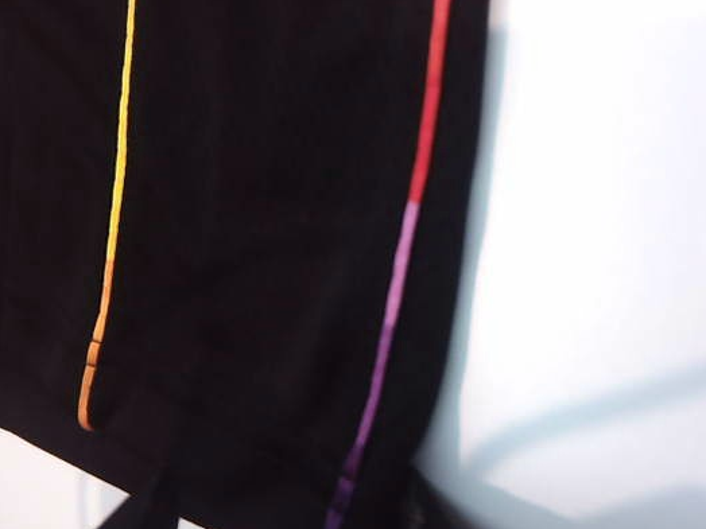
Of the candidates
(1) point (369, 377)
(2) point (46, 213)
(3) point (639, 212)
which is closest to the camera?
(3) point (639, 212)

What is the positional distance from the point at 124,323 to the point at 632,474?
0.116 metres

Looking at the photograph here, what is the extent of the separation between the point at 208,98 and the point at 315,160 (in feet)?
0.105

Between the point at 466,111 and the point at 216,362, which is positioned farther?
the point at 216,362

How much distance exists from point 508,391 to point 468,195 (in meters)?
0.032

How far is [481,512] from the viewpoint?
103 millimetres

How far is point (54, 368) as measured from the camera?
172 millimetres

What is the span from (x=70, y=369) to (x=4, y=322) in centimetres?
3.5

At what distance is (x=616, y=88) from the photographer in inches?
3.41

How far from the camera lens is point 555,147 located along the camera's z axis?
0.092 metres

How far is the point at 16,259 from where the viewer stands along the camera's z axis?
17.5 centimetres

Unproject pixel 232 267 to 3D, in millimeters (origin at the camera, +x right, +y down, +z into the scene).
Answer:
(-25, 1, 129)

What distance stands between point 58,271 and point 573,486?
0.137 metres

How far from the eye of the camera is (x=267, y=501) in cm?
12.7

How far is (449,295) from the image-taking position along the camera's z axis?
10.3 centimetres

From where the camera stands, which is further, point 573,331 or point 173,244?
point 173,244

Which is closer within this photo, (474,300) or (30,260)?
(474,300)

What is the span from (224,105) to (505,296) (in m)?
0.069

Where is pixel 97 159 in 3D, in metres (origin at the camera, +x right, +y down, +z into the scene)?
(-0.064, -0.027, 0.154)

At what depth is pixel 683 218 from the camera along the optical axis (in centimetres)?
8.3

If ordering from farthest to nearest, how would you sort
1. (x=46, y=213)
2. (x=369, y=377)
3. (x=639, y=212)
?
1. (x=46, y=213)
2. (x=369, y=377)
3. (x=639, y=212)

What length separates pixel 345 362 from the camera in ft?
0.373

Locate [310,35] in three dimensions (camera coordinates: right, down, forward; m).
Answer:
(-0.008, -0.042, 0.111)
